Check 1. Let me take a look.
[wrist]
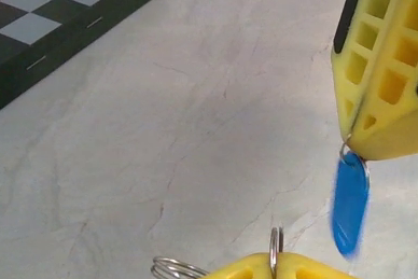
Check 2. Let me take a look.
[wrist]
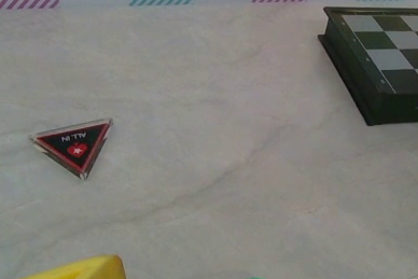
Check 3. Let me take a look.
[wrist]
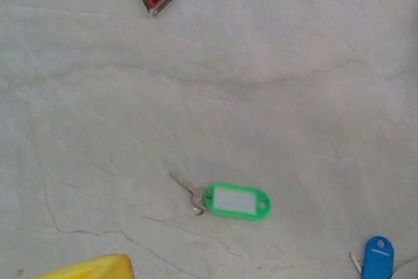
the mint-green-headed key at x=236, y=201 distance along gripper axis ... 167 millimeters
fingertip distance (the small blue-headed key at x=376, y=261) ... 240 millimeters
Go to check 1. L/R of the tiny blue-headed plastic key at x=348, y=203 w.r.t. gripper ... Right
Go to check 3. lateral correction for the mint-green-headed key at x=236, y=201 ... Left 25 millimeters
